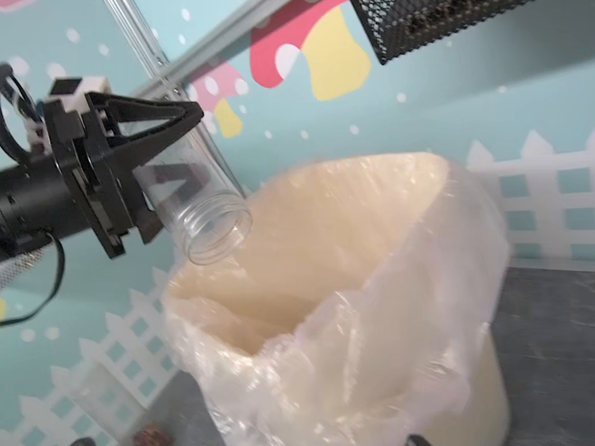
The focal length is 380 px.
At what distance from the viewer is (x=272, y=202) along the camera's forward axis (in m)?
0.400

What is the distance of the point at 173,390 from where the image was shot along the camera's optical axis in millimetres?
659

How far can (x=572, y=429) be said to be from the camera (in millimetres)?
365

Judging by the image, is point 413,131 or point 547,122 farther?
point 413,131

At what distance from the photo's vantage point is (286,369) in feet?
0.627

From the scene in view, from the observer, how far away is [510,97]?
48.4 centimetres

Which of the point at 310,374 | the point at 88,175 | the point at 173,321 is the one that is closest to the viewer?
the point at 310,374

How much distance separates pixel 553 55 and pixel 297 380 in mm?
429

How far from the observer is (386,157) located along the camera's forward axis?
0.338m

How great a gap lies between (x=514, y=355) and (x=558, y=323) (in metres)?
0.059

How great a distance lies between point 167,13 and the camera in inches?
26.85

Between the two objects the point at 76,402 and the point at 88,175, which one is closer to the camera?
the point at 88,175

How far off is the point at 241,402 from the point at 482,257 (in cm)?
16.3

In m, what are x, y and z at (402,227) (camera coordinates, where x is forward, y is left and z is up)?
(0.368, -0.093, -0.005)

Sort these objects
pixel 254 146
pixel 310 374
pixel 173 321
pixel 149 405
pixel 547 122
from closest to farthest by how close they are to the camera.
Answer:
pixel 310 374
pixel 173 321
pixel 547 122
pixel 149 405
pixel 254 146

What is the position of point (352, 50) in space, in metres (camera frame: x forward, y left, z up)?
(0.553, -0.070, 0.218)

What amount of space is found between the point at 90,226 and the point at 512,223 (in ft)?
1.768

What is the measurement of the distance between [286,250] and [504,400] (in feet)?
0.782

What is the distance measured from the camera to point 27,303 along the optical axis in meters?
0.582

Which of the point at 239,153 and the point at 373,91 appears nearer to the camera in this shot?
the point at 373,91

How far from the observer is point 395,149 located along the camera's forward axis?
60.3cm

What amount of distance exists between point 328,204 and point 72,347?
1.770ft

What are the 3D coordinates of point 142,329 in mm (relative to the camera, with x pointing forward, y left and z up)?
(724, 313, -199)
